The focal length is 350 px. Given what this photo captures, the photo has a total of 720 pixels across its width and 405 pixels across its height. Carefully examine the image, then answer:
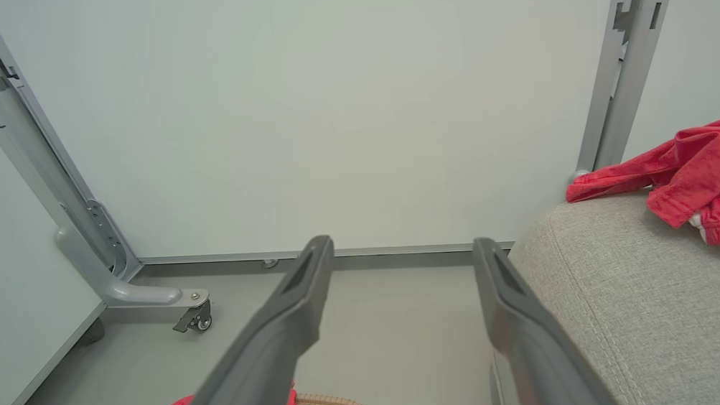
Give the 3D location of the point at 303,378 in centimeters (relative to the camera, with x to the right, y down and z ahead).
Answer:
(-9.6, 30.3, 59.8)

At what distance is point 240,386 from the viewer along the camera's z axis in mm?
65

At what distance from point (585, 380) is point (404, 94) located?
562 millimetres

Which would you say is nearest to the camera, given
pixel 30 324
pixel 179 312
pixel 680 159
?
pixel 680 159

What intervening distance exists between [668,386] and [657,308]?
0.058 m

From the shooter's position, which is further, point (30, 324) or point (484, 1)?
point (30, 324)

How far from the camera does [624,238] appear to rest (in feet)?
0.938

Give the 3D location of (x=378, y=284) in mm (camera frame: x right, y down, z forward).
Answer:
(42, 180, 764)

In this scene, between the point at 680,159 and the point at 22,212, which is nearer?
the point at 680,159

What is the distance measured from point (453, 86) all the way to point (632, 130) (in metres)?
0.314

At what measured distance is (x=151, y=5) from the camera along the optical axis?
21.74 inches

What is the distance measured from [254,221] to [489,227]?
0.482 metres

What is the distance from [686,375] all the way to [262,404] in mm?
253

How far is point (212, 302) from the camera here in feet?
2.612

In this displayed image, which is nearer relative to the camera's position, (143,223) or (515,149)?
(515,149)

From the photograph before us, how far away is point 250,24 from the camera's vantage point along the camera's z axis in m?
0.552

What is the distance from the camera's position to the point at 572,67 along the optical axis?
523mm

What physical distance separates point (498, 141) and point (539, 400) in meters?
0.594

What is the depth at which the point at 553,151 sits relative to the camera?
1.946 ft

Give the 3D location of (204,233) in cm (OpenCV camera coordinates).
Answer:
(-33.2, 6.7, 78.0)

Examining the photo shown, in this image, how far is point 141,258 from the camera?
84.4cm

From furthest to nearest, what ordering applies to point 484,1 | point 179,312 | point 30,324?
1. point 179,312
2. point 30,324
3. point 484,1

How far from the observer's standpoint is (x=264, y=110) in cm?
62.1
